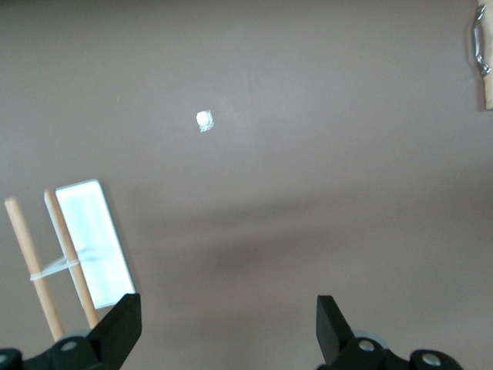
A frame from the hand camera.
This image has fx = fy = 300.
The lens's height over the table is five hundred sixty-one millimetres.
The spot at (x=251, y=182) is zero millimetres above the table.
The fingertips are four hundred six millimetres off the table.
